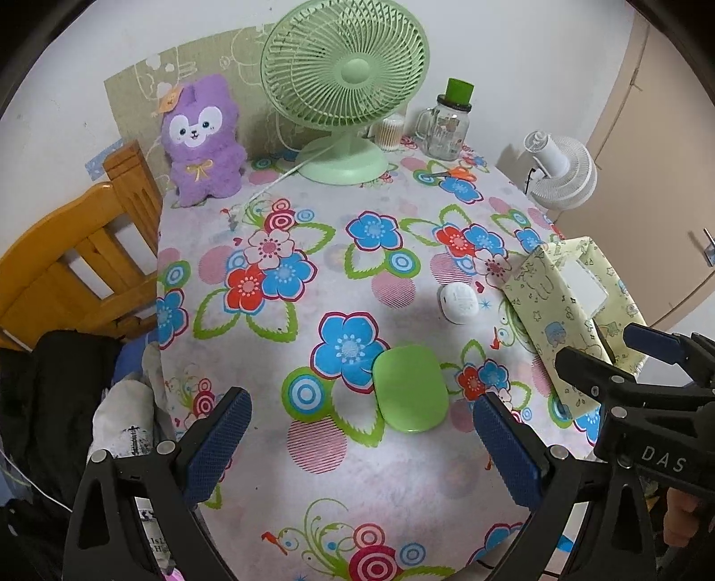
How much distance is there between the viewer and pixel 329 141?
0.444 meters

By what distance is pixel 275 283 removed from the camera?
1.067ft

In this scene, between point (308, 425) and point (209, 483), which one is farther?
point (308, 425)

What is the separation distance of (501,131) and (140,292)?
3.756 ft

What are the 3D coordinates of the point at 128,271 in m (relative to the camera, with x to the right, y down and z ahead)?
(-0.533, -0.093, 0.460)

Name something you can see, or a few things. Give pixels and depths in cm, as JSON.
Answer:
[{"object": "smooth green rounded plastic case", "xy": [410, 387], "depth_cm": 26.9}]

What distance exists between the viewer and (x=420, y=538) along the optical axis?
19.6cm

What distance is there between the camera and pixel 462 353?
0.298 m

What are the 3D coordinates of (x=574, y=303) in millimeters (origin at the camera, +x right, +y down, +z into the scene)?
(228, -9, 228)

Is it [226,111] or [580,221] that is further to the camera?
[580,221]

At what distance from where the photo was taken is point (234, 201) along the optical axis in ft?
1.313

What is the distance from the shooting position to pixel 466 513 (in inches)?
8.26

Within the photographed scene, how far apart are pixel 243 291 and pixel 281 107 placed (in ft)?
0.814

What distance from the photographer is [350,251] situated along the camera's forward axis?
14.08 inches

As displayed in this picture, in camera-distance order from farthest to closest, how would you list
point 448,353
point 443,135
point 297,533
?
point 443,135
point 448,353
point 297,533

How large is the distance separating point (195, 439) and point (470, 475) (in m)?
0.264

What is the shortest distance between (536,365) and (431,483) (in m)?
0.198

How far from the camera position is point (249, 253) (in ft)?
1.130
